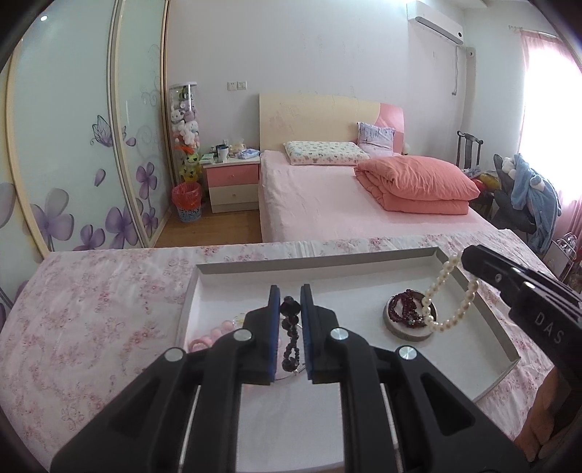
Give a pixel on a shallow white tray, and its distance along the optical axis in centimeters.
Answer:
[320,260], 25.5 centimeters

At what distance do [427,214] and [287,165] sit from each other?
1032mm

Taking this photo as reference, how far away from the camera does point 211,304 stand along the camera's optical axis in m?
0.226

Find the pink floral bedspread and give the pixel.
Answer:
(95, 313)

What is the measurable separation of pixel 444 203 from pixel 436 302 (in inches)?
43.43

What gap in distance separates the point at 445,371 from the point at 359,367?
19.0cm

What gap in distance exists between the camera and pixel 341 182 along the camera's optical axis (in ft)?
4.549

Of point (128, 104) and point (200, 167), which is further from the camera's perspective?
point (200, 167)

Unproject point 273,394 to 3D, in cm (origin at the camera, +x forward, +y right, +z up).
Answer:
(15.1, -1.4, -12.9)

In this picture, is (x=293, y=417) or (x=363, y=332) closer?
(x=293, y=417)

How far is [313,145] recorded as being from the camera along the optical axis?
5.796 feet

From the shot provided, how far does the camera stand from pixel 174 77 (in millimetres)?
1442

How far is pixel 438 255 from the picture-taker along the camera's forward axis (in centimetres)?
27.1

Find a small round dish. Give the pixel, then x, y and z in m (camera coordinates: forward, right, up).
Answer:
(407, 329), at (0.200, 0.125, -0.098)

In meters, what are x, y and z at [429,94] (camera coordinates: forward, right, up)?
(1.830, 1.627, 1.671)

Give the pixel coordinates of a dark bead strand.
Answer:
(293, 334)

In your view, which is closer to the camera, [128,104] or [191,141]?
[128,104]

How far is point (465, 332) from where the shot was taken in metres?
0.186

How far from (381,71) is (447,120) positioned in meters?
1.157

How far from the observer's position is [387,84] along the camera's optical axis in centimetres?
176.1

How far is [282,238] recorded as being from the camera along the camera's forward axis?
0.889 m
